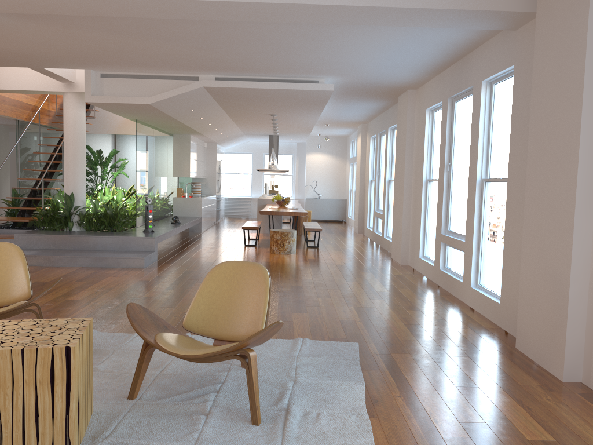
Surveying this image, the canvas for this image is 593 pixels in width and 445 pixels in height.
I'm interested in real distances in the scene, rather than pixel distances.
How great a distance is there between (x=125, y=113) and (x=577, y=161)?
269 inches

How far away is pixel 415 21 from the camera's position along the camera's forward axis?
431cm

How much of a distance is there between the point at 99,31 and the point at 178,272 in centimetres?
317

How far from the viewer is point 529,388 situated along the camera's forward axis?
3.25 metres

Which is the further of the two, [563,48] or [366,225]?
[366,225]

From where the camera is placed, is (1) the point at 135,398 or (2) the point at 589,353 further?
(2) the point at 589,353

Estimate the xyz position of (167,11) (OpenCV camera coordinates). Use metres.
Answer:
(-1.06, -1.73, 4.22)

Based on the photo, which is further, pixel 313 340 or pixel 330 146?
pixel 330 146

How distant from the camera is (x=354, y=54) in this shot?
580 centimetres

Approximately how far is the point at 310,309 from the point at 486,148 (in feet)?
8.01

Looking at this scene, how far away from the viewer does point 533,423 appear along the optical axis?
109 inches

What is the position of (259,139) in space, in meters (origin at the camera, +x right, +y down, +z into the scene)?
(-1.16, -2.60, 16.17)

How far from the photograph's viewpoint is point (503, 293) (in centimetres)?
460

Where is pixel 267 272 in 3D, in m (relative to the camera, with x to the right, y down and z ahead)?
(-0.18, 0.32, 3.24)

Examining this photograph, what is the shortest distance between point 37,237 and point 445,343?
20.4 feet

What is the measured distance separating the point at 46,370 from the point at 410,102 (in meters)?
6.79

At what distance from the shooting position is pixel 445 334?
439 cm

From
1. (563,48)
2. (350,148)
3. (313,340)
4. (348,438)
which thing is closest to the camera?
(348,438)

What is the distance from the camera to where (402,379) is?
11.0 ft

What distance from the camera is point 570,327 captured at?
3.34 m

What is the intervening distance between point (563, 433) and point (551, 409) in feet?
0.99

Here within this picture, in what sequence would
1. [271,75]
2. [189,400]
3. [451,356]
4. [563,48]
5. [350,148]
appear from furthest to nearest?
[350,148] → [271,75] → [451,356] → [563,48] → [189,400]

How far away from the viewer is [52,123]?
34.8 ft
